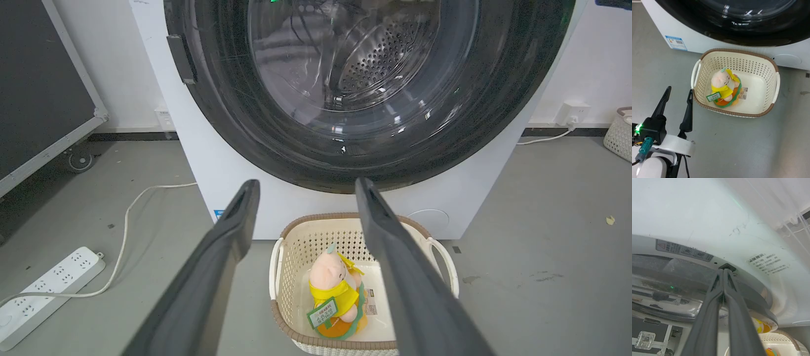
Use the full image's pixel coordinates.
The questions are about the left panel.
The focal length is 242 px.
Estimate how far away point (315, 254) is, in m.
0.554
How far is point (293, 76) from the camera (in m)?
0.392
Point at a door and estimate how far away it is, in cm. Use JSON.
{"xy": [345, 158], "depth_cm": 40.2}
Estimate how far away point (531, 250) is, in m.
0.601
